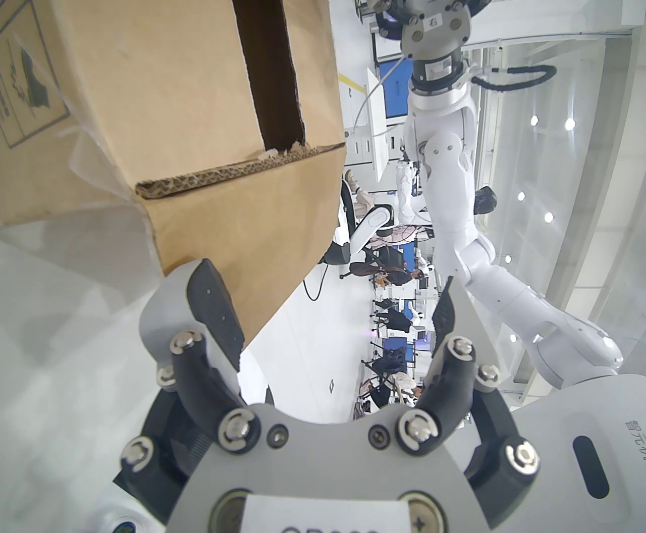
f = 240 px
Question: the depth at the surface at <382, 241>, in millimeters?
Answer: 2359 mm

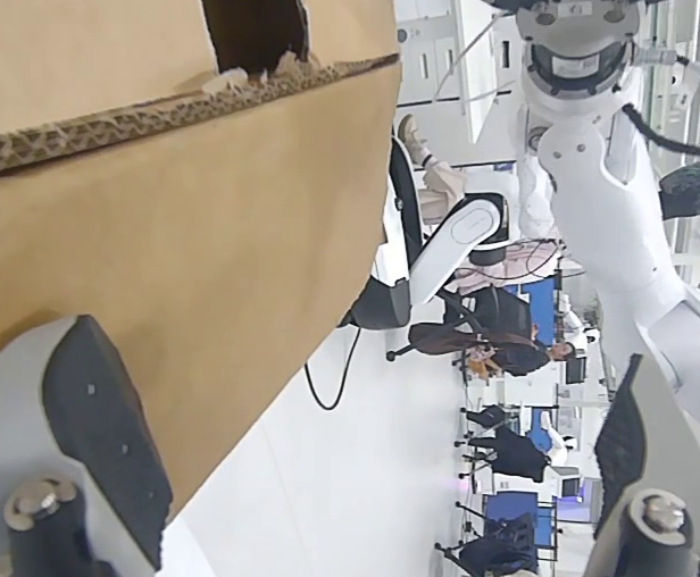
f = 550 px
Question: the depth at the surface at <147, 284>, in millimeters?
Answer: 130 mm

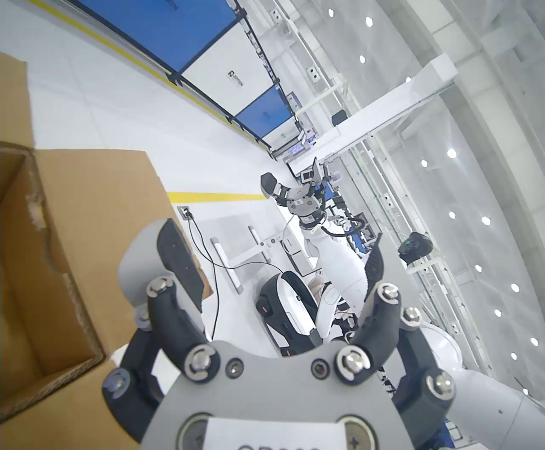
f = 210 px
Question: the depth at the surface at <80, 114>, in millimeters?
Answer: 1129 mm

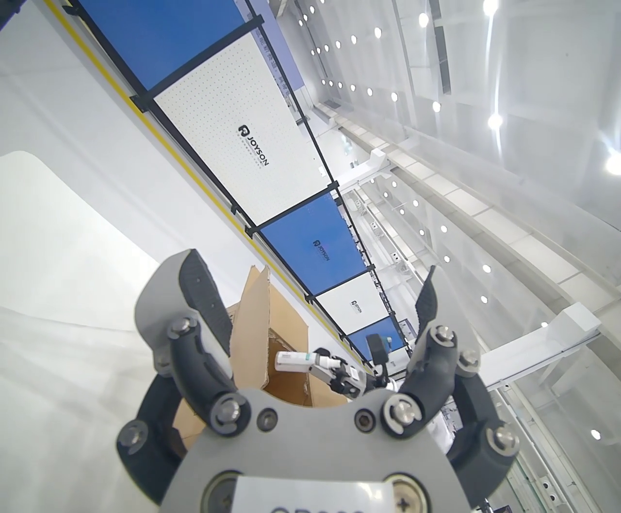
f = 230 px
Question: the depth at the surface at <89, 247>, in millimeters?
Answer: 406 mm

